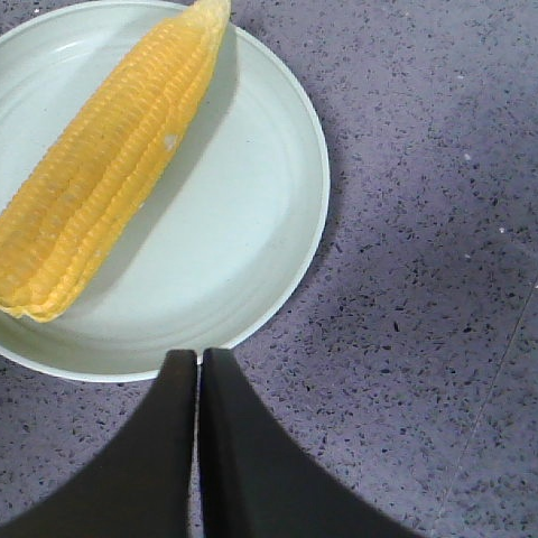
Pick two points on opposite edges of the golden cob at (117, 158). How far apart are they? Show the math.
Actual size ≈ 4.5 cm
Edge pixels: (70, 122), (153, 185)
Size in pixels = √((153 − 70)² + (185 − 122)²) = 104 px
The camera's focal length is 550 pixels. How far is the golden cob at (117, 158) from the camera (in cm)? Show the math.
Distance from the camera = focal length × actual size ÷ size in pixels = 550 × 4.5 ÷ 104 = 23.8 cm
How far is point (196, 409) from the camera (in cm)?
9.7
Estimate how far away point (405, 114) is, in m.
0.301
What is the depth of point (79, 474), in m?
0.071
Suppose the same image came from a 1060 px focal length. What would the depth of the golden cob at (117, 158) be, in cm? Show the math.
Distance from the camera = focal length × actual size ÷ size in pixels = 1060 × 4.5 ÷ 104 = 45.9 cm
